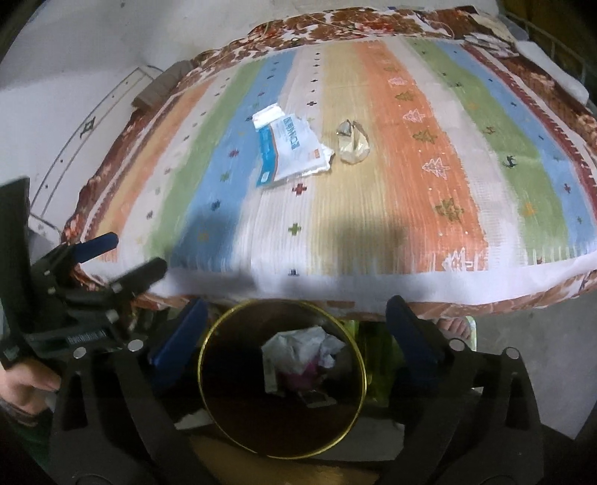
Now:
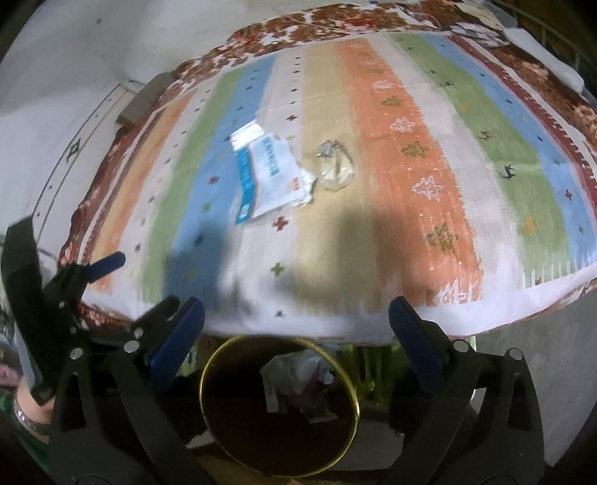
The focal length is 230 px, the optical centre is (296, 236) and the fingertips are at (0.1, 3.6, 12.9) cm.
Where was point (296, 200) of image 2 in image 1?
[317, 167]
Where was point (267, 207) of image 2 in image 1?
[288, 173]
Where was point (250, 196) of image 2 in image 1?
[270, 164]
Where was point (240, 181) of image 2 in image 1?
[261, 153]
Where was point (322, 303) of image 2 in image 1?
[336, 263]
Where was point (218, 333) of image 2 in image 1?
[226, 299]
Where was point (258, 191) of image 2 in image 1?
[278, 160]
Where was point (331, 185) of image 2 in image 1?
[348, 157]
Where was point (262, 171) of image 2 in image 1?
[282, 145]
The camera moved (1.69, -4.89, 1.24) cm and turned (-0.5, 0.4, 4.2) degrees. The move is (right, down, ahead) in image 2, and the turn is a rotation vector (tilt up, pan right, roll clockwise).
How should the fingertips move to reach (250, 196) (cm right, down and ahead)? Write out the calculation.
In image 1: (270, 164)
Lens distortion: small
With the camera's turn undone = (270, 164) rotated by (0.5, -0.4, -4.2) degrees = (263, 164)
Shift in y = 164 - 196 = -32 px
Pixels from centre = 164 - 236 = -72 px
Depth = (focal length · move down - pixels from centre · move ahead) / shift = (230 · (-4.89) - (-72) · 1.24) / (-32) = (-1124.7 - (-89.28)) / (-32) = -1035.42 / (-32) = 32.4 cm
Right of the camera ≈ -6.6 cm
Down from the camera ≈ -5.7 cm
From the fingertips = (right, down, depth) - fingertips = (-6.6, -5.7, 32.4) - (0.1, 3.6, 12.9) = (-6.7, -9.3, 19.5) cm
Would the fingertips close on that exact spot? no
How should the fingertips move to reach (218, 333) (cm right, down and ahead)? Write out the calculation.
In image 1: (226, 299)
Lens distortion: too large to triangulate
Estimated depth ≈ 31.4 cm
Right of the camera ≈ -11.9 cm
Down from the camera ≈ 14.9 cm
From the fingertips = (right, down, depth) - fingertips = (-11.9, 14.9, 31.4) - (0.1, 3.6, 12.9) = (-12.0, 11.3, 18.5) cm
Would the fingertips close on that exact spot? no
